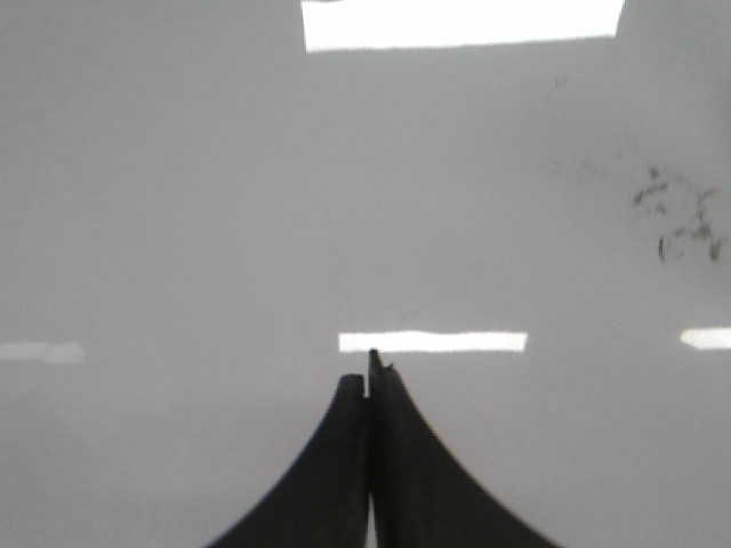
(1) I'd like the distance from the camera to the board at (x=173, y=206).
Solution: roughly 36.3 cm
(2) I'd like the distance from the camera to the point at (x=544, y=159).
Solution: roughly 35.9 cm
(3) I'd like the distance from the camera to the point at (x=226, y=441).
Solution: roughly 34.0 cm
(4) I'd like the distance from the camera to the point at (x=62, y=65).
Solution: roughly 37.9 cm
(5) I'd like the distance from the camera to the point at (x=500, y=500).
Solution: roughly 33.0 cm
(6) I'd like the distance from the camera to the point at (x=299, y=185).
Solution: roughly 36.3 cm
